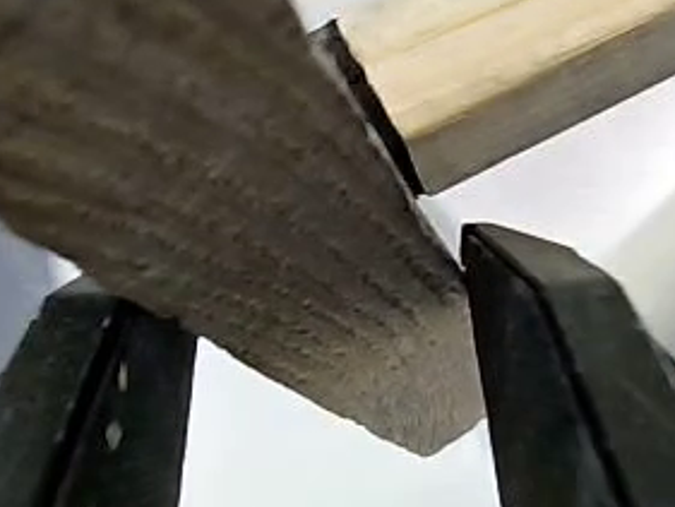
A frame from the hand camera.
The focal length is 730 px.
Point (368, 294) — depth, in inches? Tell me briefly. Roughly 3.2 inches from the viewpoint.
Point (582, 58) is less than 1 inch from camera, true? No.
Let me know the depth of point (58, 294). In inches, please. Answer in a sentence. Its depth is about 2.8 inches.
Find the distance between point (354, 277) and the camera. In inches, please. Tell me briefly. Maybe 3.1 inches.
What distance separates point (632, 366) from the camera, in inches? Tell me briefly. 2.5 inches from the camera.
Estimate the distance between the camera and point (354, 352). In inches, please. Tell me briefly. About 3.5 inches.
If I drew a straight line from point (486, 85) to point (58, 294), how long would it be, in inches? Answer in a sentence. That's roughly 2.0 inches.
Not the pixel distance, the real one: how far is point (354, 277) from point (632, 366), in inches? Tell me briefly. 1.1 inches or so.
